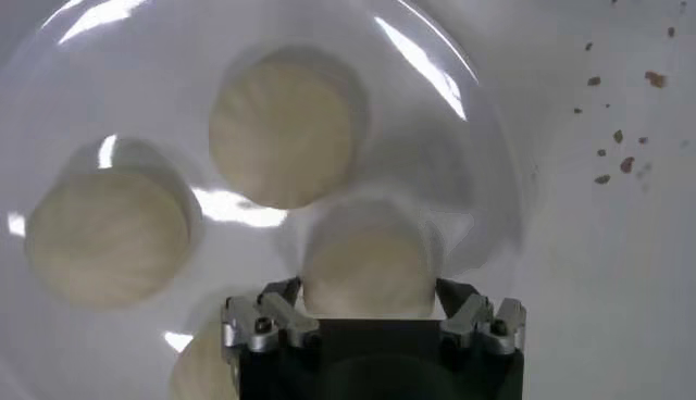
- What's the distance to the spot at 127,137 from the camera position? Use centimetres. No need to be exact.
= 21
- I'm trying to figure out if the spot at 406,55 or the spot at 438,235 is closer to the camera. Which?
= spot at 406,55
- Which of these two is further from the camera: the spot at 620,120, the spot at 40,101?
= spot at 620,120
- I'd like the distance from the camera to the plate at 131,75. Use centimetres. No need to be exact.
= 20
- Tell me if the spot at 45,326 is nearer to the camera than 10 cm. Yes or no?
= No
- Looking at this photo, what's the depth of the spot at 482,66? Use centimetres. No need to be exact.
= 22
